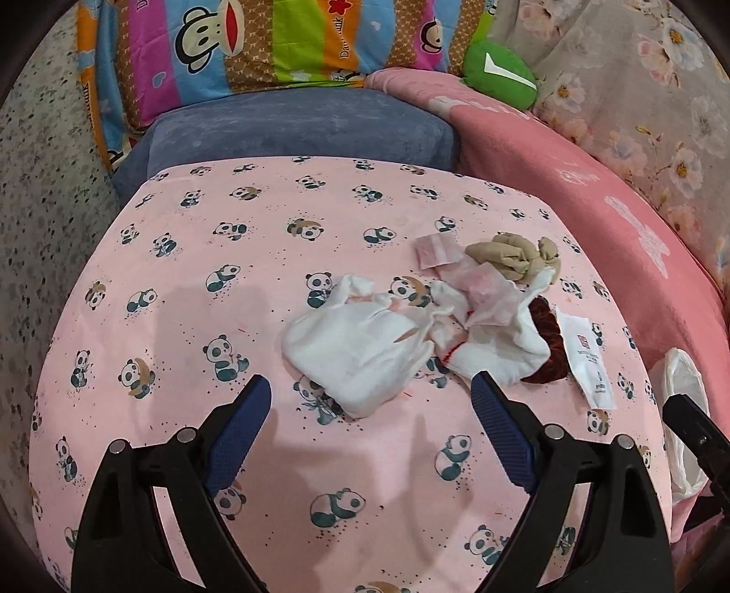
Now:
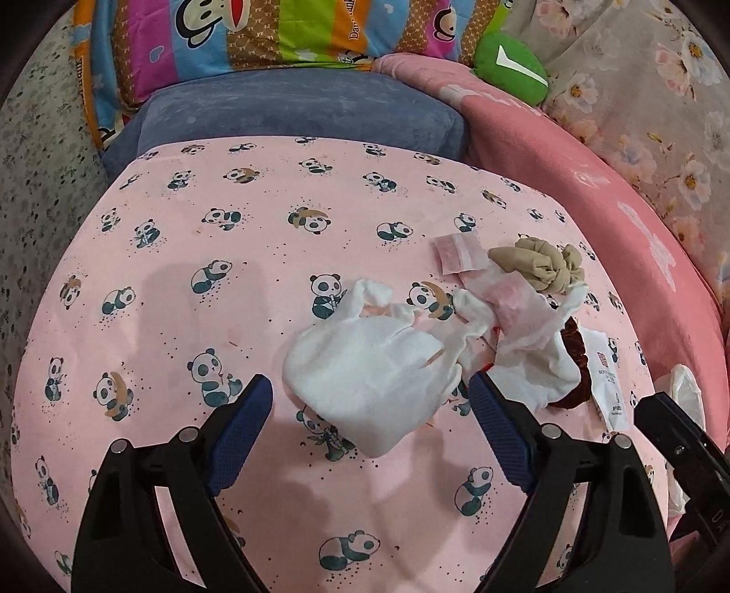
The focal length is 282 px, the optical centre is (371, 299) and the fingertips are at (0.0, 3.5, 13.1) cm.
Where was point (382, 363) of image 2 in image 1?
[363, 338]
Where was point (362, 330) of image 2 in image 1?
[346, 313]
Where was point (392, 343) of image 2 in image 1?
[371, 322]
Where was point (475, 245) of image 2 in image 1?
[451, 242]
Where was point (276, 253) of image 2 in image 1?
[277, 257]
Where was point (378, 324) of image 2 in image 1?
[359, 308]
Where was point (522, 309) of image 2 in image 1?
[491, 294]
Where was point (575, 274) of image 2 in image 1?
[550, 264]
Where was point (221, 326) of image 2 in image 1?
[232, 317]
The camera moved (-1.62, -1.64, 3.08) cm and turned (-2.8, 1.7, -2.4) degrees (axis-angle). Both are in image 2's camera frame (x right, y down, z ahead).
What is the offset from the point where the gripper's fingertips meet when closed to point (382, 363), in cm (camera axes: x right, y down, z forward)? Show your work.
In image 1: (363, 338)
Lens distortion: small
Without the rotation = (363, 338) rotated by (2.8, -1.7, 2.4) degrees = (353, 324)
Disparity in y = 324 − 363 = -39 px
Pixels from centre = 324 − 299 = 25 px
Depth = (focal length × move down − pixels from centre × move ahead) ÷ disparity = (282 × (-1.64) − 25 × 3.08) ÷ (-39) = (-462.48 − 77) ÷ (-39) = -539.48 ÷ (-39) = 13.8 cm
Right of the camera = (x − centre x) × depth ÷ focal length = (382 − 371) × 13.8 ÷ 282 = 0.5 cm
Down from the camera = (y − centre y) × depth ÷ focal length = (363 − 299) × 13.8 ÷ 282 = 3.1 cm
Offset = (right, down, depth) − fingertips = (0.5, 3.1, 13.8) − (0.0, 3.5, 13.1) = (0.5, -0.4, 0.7) cm
Between the fingers? maybe
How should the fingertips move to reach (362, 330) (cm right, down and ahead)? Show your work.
In image 1: (346, 313)
Lens distortion: small
Without the rotation = (346, 313) rotated by (2.8, -1.7, 2.4) degrees = (337, 298)
Disparity in y = 298 − 330 = -32 px
Pixels from centre = 298 − 299 = -1 px
Depth = (focal length × move down − pixels from centre × move ahead) ÷ disparity = (282 × (-1.64) − (-1) × 3.08) ÷ (-32) = (-462.48 − (-3.08)) ÷ (-32) = -459.4 ÷ (-32) = 14.4 cm
Right of the camera = (x − centre x) × depth ÷ focal length = (362 − 371) × 14.4 ÷ 282 = -0.5 cm
Down from the camera = (y − centre y) × depth ÷ focal length = (330 − 299) × 14.4 ÷ 282 = 1.6 cm
Offset = (right, down, depth) − fingertips = (-0.5, 1.6, 14.4) − (0.0, 3.5, 13.1) = (-0.5, -1.9, 1.3) cm
Between the fingers? no
